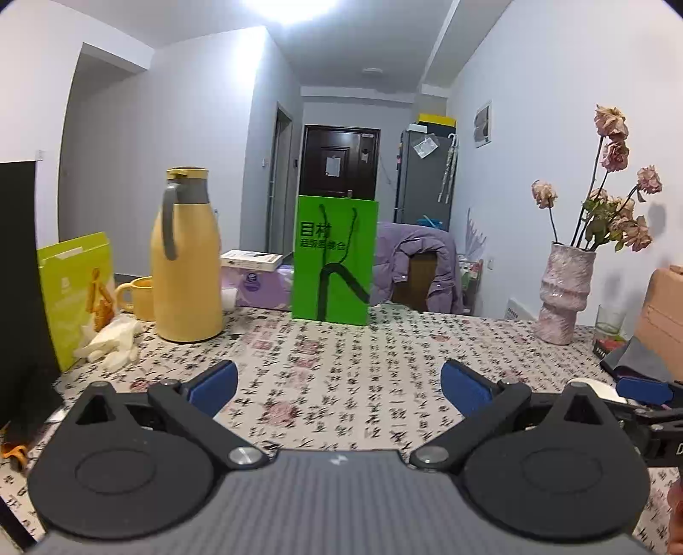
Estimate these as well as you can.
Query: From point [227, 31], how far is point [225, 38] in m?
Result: Around 0.10 m.
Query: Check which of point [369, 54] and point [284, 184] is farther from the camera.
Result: Point [284, 184].
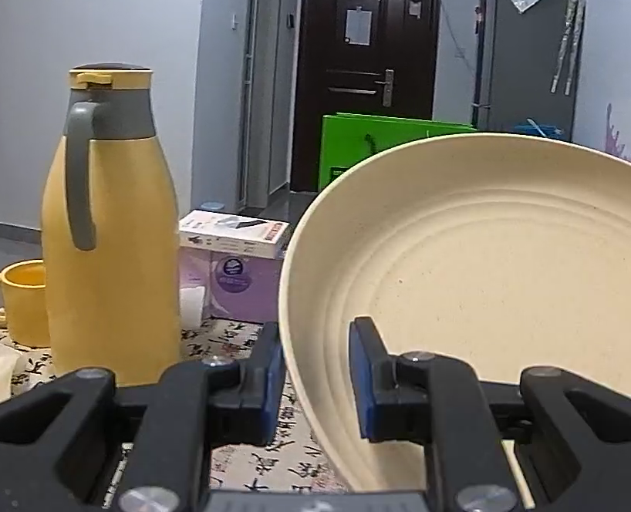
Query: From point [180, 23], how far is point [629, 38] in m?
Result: Around 2.19 m.
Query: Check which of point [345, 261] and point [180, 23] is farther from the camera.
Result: Point [180, 23].
